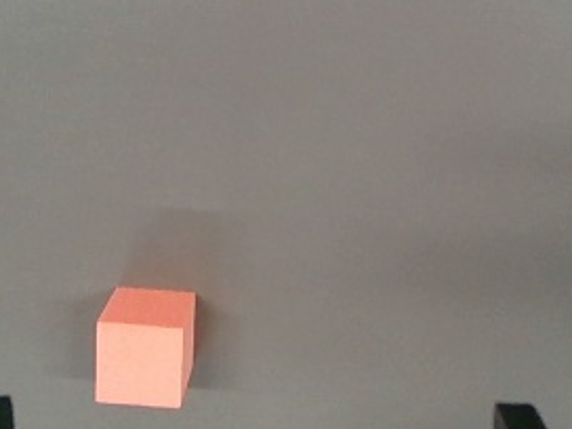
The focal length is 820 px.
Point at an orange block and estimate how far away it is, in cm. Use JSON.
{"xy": [144, 333], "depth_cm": 56.4}
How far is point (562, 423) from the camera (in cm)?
64.7
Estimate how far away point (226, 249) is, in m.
0.610
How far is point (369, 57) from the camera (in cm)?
57.5
